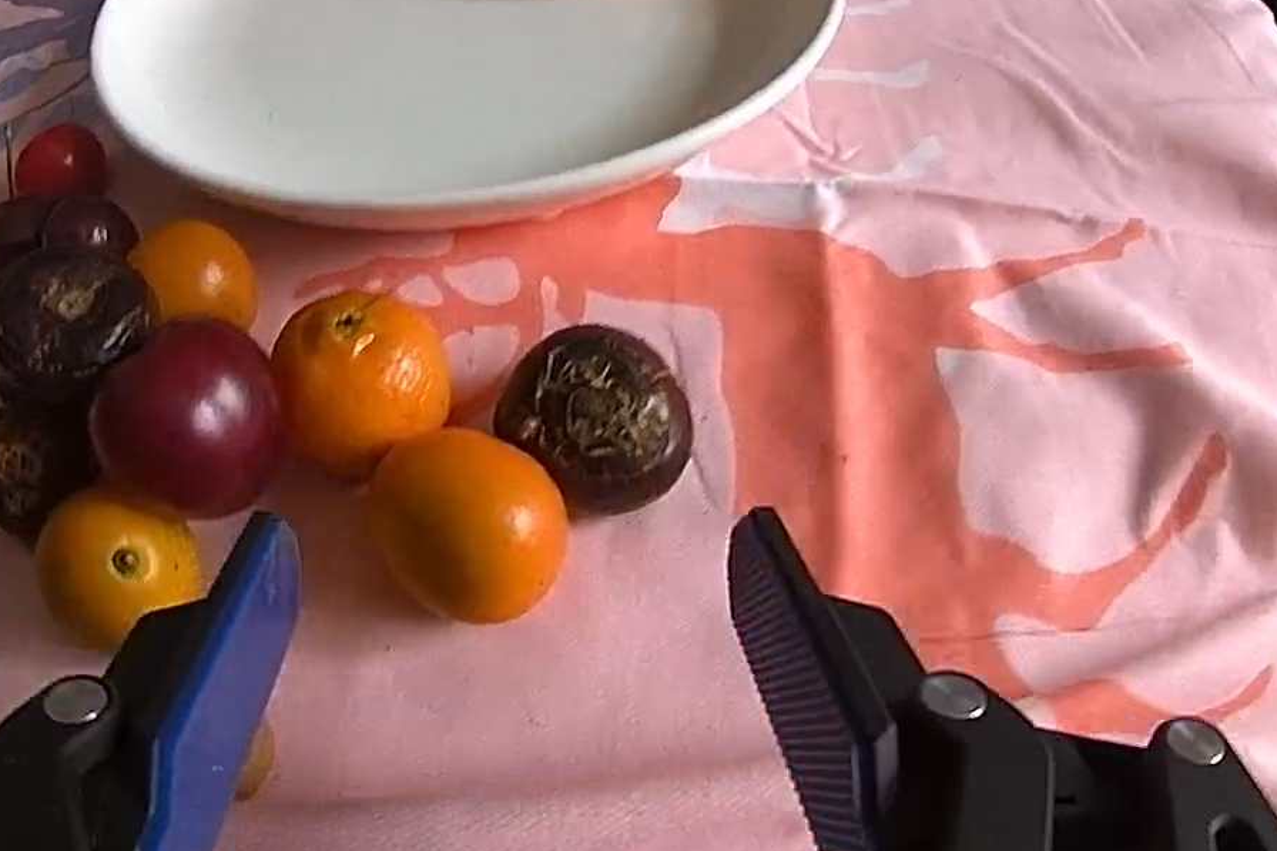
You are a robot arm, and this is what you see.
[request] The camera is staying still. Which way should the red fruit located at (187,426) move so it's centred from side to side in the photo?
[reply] Right.
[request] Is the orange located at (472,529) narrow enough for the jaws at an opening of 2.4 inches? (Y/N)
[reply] Y.
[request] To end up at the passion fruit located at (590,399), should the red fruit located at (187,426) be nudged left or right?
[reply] Right.
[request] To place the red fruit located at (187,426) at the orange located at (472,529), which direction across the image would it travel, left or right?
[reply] Right.
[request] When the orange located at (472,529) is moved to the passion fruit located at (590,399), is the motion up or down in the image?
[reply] Up.
